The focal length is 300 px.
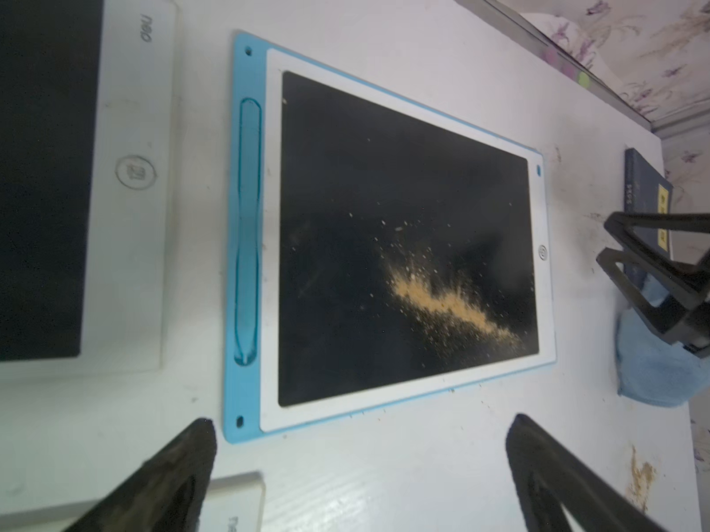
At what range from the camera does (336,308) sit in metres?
0.170

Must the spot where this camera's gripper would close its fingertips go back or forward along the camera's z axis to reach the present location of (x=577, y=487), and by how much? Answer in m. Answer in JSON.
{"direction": "back", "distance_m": 0.030}

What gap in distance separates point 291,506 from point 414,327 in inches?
4.41

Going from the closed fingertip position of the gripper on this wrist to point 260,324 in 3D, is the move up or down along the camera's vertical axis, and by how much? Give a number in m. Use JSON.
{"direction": "up", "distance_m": 0.022}

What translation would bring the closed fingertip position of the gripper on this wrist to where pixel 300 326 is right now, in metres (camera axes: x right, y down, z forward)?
(-0.031, -0.019, 0.063)

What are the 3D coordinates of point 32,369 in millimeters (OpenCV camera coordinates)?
(-116, 35, 110)

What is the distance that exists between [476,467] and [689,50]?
1.887 ft

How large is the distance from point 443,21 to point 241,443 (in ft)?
1.005

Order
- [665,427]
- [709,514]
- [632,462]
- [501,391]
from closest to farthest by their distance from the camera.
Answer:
[501,391], [632,462], [665,427], [709,514]

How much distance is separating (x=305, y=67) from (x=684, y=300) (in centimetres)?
30.1

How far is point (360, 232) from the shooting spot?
181mm

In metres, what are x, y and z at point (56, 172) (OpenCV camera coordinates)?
(-0.114, -0.034, 0.117)

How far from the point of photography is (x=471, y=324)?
0.223m

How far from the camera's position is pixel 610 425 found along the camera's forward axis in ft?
1.079

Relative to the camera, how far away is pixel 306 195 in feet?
0.543

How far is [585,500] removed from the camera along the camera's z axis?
0.063 m

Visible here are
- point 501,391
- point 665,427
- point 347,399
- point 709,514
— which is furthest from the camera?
point 709,514

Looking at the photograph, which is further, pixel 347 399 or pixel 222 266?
pixel 347 399

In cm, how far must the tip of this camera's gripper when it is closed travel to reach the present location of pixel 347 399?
7.7

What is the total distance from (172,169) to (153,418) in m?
0.101

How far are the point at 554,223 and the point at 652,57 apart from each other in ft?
1.073

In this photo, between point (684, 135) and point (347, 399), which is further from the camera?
point (684, 135)

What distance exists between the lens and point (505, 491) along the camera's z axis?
0.761ft

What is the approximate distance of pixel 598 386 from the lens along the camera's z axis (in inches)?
12.64

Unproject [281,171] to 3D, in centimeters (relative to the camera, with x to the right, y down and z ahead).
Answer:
(-3.9, -4.7, 16.0)

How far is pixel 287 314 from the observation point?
15.6cm

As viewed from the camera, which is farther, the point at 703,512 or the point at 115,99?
the point at 703,512
